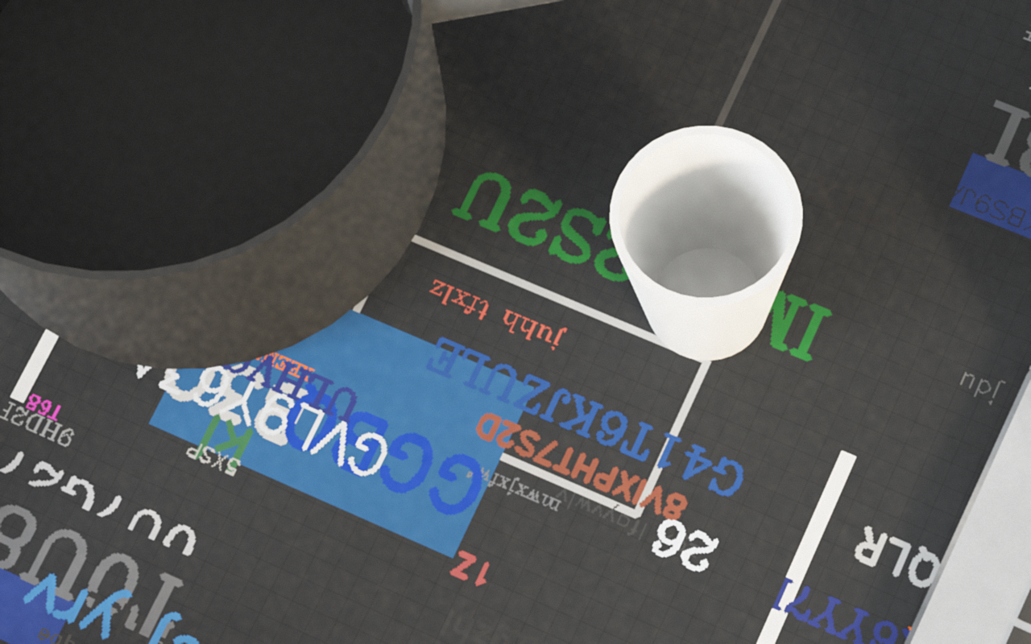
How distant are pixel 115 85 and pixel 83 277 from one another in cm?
16.2

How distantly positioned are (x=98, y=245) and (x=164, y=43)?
0.281ft

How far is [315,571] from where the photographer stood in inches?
38.05

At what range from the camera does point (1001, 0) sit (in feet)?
3.33

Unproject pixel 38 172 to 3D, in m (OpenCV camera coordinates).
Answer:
(-0.184, -0.058, 1.018)

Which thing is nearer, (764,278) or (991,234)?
(764,278)

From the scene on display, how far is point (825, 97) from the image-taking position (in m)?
1.01

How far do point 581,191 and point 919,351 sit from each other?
141 mm

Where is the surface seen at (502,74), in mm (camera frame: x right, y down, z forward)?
(-5, -96, 1021)

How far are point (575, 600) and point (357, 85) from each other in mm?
219

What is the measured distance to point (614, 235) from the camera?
2.942ft

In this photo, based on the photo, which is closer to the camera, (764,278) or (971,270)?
(764,278)

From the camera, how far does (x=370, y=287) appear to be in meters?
0.99

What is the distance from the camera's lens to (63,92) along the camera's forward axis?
1.03 metres

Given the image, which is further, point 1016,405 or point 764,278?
point 1016,405

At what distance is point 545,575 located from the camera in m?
0.96

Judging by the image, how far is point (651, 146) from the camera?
906 mm
